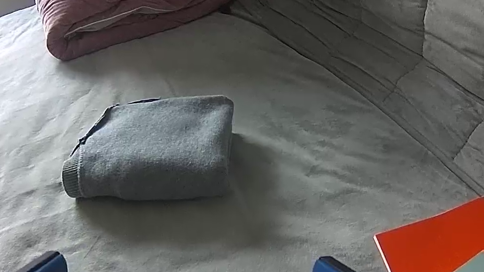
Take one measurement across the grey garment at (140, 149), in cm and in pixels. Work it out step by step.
Physical size: about 19.9 cm
Edges: (72, 152), (229, 146)
Size in the image = sqrt((229 - 72)^2 + (152 - 146)^2) = 157 px
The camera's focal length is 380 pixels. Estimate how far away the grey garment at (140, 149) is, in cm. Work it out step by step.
Depth = focal length * physical size / size in the image = 380 * 19.9 / 157 = 48.2 cm
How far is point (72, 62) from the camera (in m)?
0.799
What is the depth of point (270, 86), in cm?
58.2
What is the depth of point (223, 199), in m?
0.431
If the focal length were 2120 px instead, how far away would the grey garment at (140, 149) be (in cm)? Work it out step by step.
Depth = focal length * physical size / size in the image = 2120 * 19.9 / 157 = 268.7 cm
